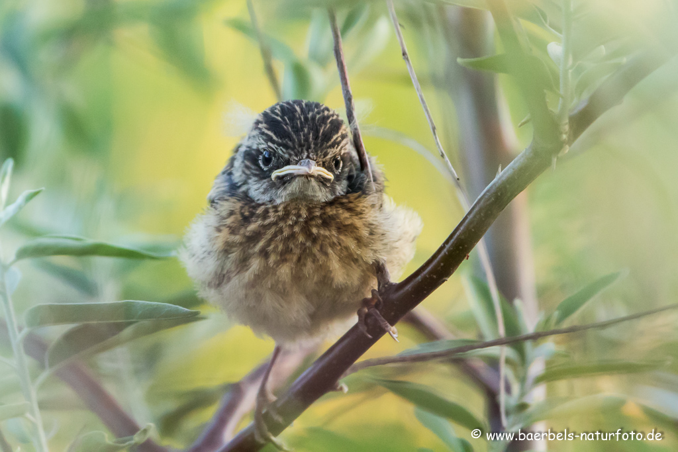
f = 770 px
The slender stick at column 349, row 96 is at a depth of 21 centimeters.
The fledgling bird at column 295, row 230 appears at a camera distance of 24 centimeters.
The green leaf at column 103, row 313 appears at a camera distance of 19 centimeters.
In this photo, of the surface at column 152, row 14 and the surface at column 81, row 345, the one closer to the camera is the surface at column 81, row 345.
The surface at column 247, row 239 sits 24 centimeters from the camera.
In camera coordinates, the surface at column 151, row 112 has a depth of 29 centimeters.
